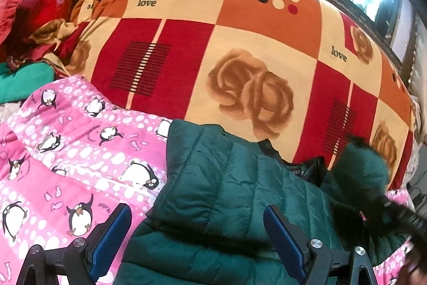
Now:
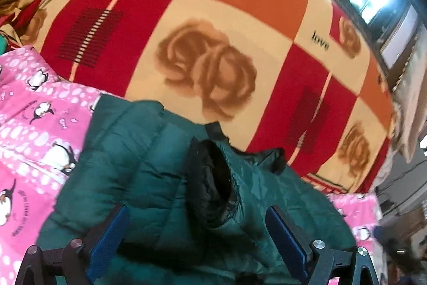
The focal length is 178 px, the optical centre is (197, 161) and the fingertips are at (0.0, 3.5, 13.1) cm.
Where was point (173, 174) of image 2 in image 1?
[249, 182]
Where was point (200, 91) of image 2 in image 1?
[250, 114]
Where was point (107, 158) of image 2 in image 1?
[200, 170]
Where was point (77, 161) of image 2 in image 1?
[162, 176]
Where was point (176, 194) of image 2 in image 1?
[254, 196]
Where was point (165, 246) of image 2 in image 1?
[251, 236]
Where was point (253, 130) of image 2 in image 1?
[297, 143]
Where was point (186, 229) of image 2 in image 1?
[262, 223]
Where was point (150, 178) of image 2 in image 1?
[233, 186]
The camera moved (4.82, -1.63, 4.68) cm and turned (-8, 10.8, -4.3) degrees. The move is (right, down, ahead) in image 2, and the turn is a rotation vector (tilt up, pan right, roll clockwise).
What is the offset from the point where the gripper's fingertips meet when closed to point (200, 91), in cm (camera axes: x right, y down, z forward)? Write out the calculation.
Match in image 1: (250, 114)
Lens distortion: too large to triangulate
Depth by eye ≈ 30.9 cm
Right of the camera ≈ 0.6 cm
Down from the camera ≈ -12.8 cm
Offset = (right, down, depth) - fingertips = (0.6, -12.8, 30.9) - (0.0, 3.5, 13.1) = (0.6, -16.3, 17.8) cm
Between the fingers? no
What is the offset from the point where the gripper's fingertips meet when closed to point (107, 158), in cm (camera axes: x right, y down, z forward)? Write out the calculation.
Match in image 1: (200, 170)
Lens distortion: too large to triangulate
Depth by eye ≈ 15.8 cm
Right of the camera ≈ -8.8 cm
Down from the camera ≈ -0.3 cm
Offset = (right, down, depth) - fingertips = (-8.8, -0.3, 15.8) - (0.0, 3.5, 13.1) = (-8.8, -3.8, 2.7) cm
Between the fingers? no
